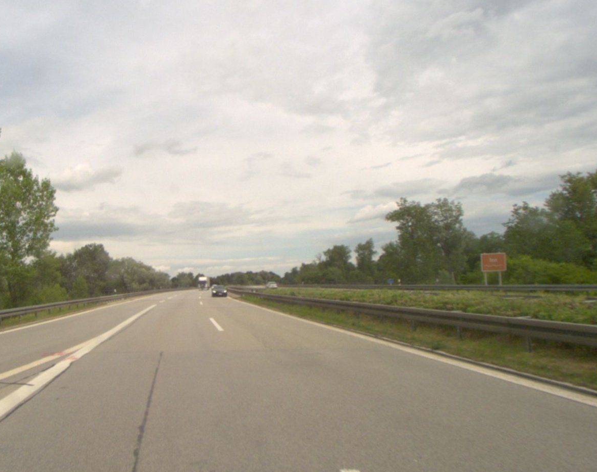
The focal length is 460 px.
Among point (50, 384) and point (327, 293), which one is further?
point (327, 293)

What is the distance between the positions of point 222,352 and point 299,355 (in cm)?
171

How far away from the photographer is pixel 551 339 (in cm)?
843

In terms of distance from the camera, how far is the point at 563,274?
35894mm

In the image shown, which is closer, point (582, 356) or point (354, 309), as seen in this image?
point (582, 356)

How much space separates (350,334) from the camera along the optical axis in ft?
46.7

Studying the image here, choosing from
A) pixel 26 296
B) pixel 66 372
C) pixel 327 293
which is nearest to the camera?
pixel 66 372

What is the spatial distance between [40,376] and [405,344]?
8.26m

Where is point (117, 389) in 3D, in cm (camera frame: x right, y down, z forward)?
(-287, 242, 670)

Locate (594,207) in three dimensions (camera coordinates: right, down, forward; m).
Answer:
(45.14, -3.57, 92.57)

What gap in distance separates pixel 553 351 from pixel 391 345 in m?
3.36

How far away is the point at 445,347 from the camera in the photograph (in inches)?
428

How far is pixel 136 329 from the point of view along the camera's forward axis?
16.0 m

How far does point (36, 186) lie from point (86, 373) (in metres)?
24.9

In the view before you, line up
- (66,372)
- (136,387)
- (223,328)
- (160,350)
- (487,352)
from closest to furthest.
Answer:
(136,387)
(66,372)
(487,352)
(160,350)
(223,328)

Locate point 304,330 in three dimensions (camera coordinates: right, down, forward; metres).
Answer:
(0.03, 3.06, 15.29)

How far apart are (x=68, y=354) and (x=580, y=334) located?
969cm

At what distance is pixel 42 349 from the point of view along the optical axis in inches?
433

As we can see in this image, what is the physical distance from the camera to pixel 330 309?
20.9 m

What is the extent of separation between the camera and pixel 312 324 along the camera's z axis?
1751 cm

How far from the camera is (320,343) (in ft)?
40.7

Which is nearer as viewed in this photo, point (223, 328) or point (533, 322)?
point (533, 322)

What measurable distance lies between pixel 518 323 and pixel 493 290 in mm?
26940
